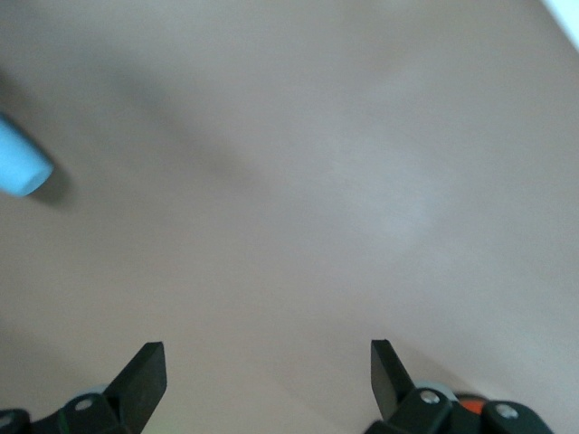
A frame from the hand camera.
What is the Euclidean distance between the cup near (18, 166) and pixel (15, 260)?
Looks like 6.1in.
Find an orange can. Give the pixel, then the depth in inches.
I don't see an orange can.
